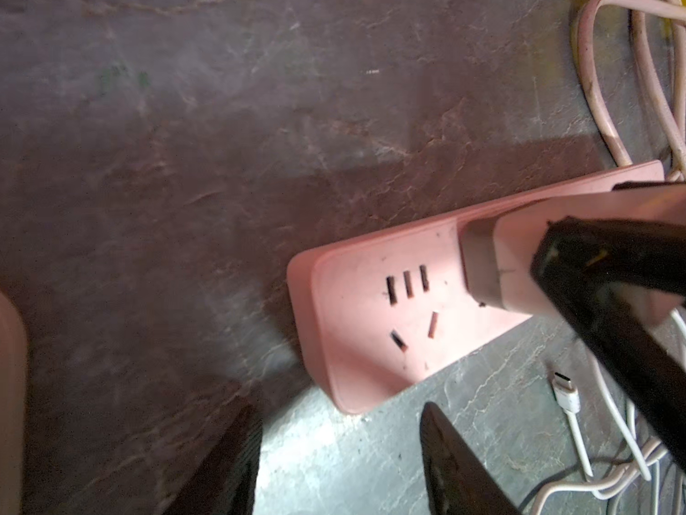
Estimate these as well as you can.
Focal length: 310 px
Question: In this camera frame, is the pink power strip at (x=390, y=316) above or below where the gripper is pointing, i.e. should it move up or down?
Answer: Up

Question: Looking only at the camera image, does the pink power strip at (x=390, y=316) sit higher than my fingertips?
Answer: Yes

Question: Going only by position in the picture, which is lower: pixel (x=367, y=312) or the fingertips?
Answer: The fingertips

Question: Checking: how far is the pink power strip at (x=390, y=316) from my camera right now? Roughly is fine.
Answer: 9 cm

